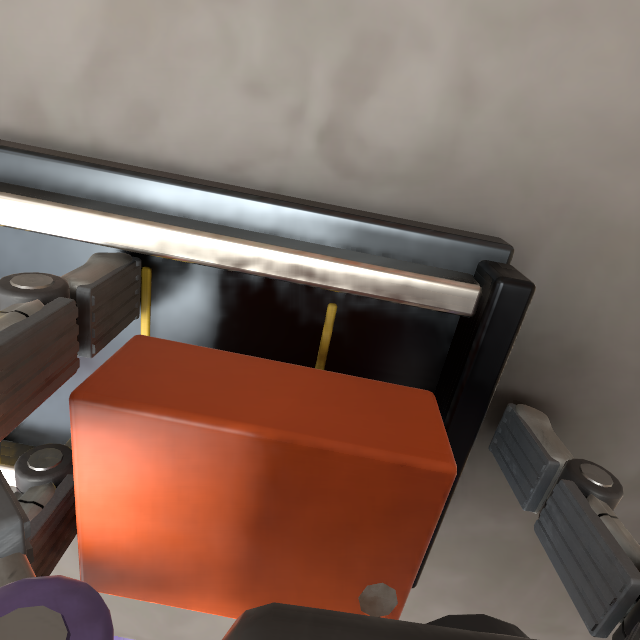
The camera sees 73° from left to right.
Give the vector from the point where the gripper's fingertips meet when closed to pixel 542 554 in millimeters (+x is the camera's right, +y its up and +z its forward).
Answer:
(98, -78, 40)

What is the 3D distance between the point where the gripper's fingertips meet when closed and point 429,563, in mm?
110

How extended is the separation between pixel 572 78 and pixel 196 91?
108 mm

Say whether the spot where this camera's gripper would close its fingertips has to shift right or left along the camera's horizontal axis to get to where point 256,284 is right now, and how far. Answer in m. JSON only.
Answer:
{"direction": "left", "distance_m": 0.021}

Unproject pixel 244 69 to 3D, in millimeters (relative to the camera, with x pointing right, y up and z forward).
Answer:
(-22, 73, 126)

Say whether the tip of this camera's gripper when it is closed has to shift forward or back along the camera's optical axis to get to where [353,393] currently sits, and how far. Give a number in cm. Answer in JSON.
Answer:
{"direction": "back", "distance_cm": 4.8}

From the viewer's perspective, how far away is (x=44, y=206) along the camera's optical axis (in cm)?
11.8

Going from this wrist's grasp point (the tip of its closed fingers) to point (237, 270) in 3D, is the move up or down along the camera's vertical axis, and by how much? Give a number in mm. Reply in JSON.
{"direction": "up", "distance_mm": 40}

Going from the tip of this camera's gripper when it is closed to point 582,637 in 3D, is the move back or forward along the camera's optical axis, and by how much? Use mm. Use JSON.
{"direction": "forward", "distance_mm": 59}

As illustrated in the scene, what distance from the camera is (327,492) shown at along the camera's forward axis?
0.296 ft

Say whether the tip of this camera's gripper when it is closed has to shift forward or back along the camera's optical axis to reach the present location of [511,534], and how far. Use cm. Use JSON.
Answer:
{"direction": "forward", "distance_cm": 3.6}

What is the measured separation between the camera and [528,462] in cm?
13.3

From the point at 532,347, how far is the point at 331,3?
0.413ft

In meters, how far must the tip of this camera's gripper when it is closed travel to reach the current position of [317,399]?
0.054

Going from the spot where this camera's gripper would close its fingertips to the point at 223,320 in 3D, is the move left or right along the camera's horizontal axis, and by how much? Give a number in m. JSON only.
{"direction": "left", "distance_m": 0.033}

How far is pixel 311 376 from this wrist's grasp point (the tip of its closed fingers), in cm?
4.6

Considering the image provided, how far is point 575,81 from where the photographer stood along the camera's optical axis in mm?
122

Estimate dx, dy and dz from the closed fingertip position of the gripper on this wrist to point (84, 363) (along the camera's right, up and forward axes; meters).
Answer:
(-0.085, 0.010, 0.001)

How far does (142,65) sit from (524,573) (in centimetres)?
25.0

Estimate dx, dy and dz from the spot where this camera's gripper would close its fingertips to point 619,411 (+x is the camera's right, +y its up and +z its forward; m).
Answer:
(0.111, -0.008, 0.009)
